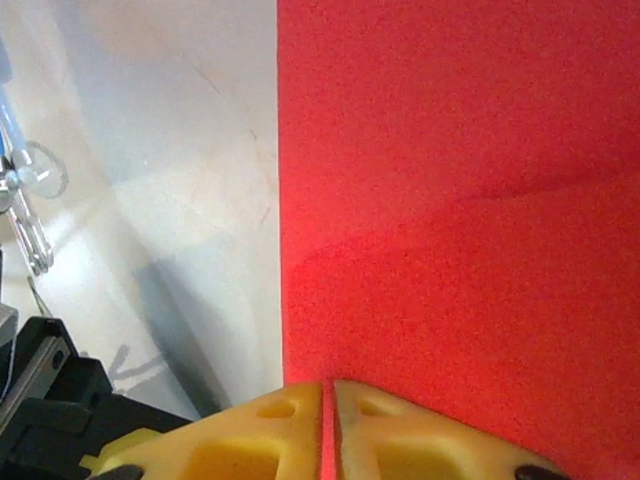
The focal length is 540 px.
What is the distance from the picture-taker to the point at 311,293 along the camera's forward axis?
3.64 inches

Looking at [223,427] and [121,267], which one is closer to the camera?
[223,427]

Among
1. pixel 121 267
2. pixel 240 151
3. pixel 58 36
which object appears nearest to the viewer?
pixel 240 151

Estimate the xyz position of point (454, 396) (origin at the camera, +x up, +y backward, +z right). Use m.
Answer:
(-0.021, -0.074, 0.018)

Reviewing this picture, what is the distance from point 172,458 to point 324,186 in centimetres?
4.1

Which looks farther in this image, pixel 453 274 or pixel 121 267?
pixel 121 267

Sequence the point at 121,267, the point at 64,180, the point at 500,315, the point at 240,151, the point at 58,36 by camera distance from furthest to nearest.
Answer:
the point at 64,180
the point at 121,267
the point at 58,36
the point at 240,151
the point at 500,315

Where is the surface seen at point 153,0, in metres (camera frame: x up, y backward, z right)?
(0.048, -0.106, -0.033)

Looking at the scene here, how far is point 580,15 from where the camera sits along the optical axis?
0.140 feet

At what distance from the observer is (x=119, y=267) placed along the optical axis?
227 millimetres

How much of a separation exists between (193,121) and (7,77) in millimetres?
227

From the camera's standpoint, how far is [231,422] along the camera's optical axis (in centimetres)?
7.6

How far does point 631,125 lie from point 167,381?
22.5cm

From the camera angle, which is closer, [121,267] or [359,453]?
[359,453]

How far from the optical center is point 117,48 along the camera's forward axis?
0.131 metres

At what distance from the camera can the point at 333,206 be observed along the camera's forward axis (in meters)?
0.079

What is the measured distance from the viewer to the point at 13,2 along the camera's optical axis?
0.207m

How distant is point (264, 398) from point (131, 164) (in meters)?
0.099

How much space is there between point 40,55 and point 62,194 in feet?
0.292

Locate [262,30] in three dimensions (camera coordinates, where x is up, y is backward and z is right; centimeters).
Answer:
(3.1, -7.9, -0.9)

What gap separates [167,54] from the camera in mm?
110

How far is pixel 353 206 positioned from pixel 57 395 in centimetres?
15.6

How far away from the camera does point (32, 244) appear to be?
0.451 meters
